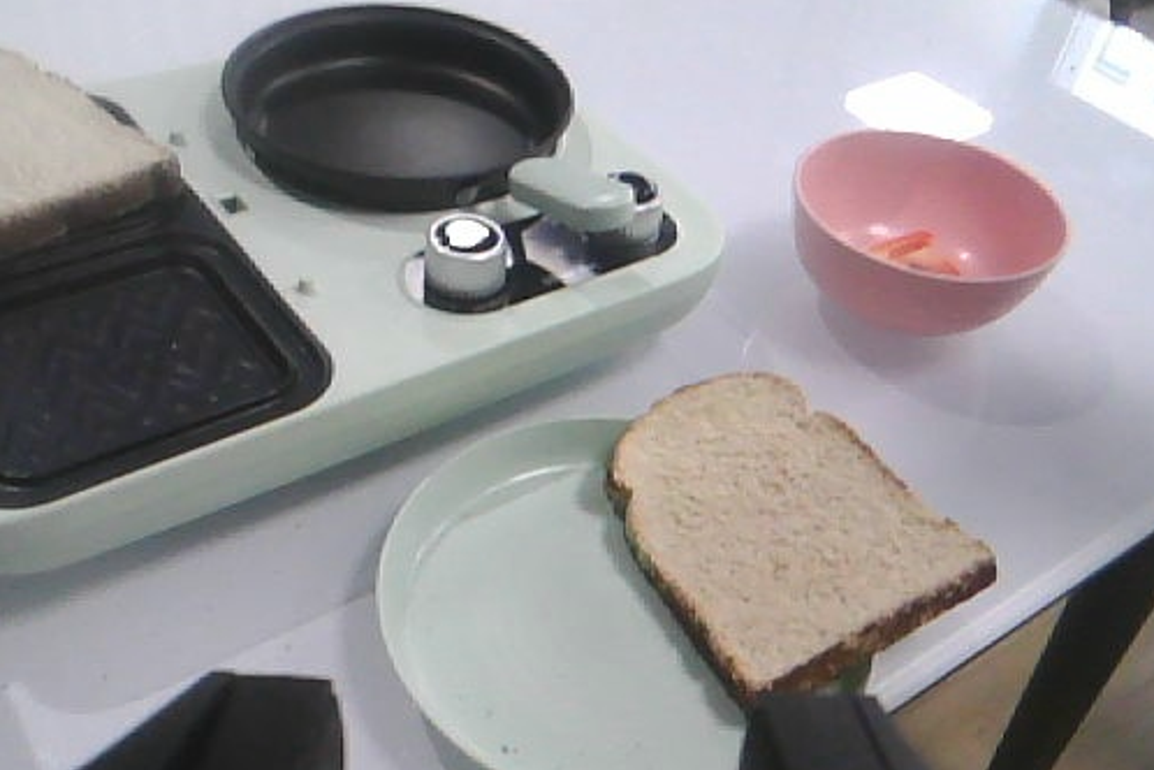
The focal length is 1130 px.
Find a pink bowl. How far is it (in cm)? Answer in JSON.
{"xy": [872, 191], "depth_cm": 61.7}
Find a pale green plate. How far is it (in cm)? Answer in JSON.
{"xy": [534, 643], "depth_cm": 42.4}
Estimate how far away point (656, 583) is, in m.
0.441
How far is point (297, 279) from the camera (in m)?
0.466
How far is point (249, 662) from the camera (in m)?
0.411
